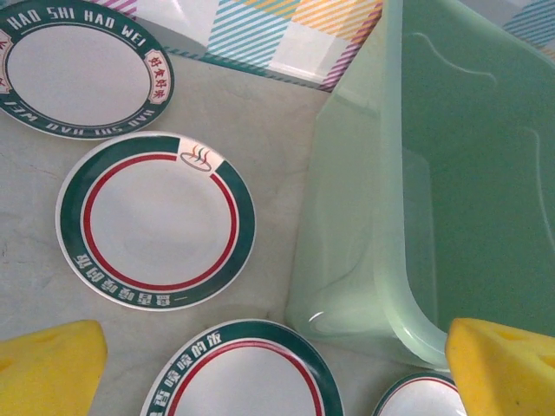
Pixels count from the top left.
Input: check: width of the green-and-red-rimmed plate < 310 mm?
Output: Yep
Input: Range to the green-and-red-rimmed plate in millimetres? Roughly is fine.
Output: 332 mm
